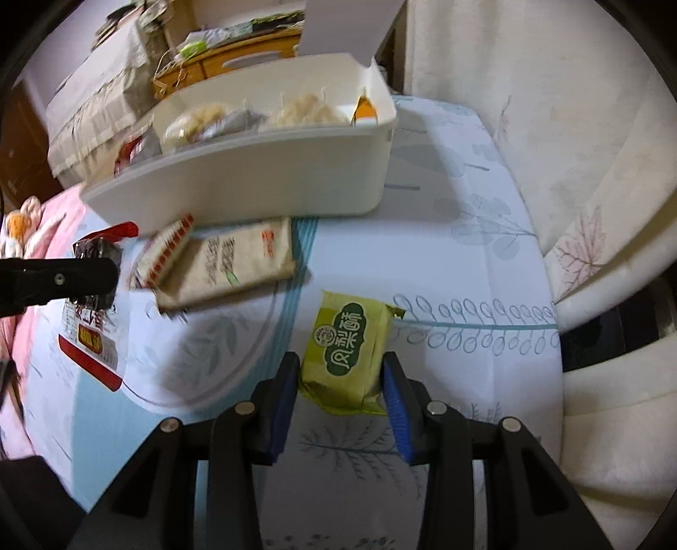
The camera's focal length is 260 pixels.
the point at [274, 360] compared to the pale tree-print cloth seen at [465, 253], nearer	The point at [274, 360]
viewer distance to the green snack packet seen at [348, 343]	11.8 cm
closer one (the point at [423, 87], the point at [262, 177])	The point at [262, 177]
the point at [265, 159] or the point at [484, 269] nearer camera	The point at [265, 159]
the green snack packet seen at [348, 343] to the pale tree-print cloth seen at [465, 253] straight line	12.9 cm
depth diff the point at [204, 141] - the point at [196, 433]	14.2 cm
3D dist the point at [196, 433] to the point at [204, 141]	26.3 cm
